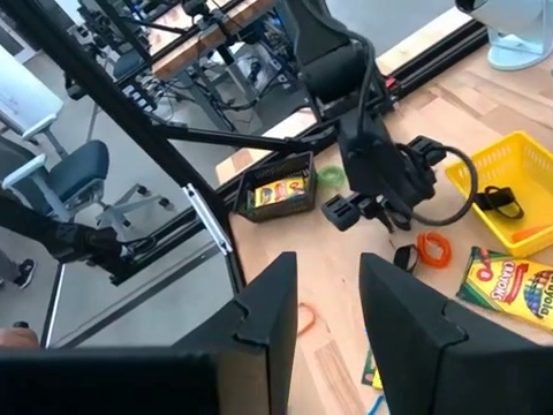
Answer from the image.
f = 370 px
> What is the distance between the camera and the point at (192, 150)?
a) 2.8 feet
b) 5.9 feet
a
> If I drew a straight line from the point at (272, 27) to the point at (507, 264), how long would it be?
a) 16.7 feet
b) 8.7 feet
b
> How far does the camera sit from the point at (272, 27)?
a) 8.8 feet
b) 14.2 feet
a
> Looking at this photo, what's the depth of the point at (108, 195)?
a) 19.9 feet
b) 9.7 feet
b
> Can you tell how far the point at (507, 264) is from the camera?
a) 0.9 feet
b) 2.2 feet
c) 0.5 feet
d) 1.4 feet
d
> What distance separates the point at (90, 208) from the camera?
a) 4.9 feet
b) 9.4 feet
b
